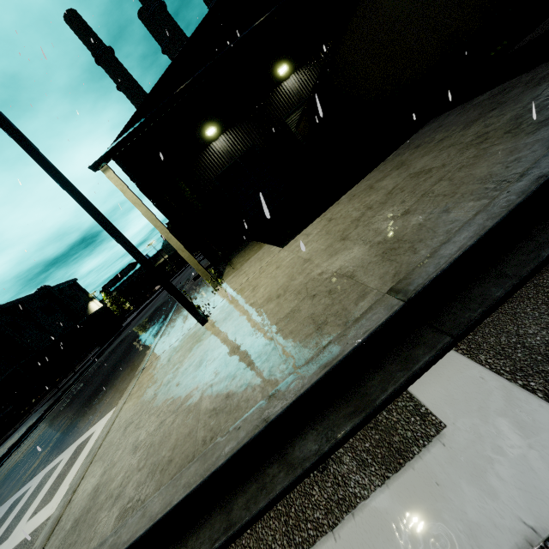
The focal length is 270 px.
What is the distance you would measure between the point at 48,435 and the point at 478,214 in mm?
15667

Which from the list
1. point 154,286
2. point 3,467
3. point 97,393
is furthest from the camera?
point 154,286

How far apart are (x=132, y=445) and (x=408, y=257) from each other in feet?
14.8

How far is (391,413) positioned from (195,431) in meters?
2.22

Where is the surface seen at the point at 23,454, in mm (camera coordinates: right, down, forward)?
(-10612, 7601, 11609)

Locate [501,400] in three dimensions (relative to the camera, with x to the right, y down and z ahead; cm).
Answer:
(133, 74, 161)

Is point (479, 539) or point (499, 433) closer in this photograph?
point (479, 539)

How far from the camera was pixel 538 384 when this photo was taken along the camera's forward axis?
154 centimetres

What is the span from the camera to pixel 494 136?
3.89 meters

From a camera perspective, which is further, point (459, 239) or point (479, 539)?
point (459, 239)

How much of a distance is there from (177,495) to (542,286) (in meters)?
3.37

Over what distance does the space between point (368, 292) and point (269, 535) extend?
7.14 ft

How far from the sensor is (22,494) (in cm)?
689

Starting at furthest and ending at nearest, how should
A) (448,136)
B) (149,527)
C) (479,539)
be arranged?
(448,136)
(149,527)
(479,539)

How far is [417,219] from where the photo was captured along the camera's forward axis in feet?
11.5

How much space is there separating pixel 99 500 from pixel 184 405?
1354 mm

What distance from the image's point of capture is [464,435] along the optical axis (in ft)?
5.23

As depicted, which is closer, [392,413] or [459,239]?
[392,413]

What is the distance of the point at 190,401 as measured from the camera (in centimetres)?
383

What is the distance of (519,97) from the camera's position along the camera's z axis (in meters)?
4.44

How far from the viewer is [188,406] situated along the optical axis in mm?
3752

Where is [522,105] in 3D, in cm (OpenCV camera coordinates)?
(369, -250, 407)

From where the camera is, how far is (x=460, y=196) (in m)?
3.23
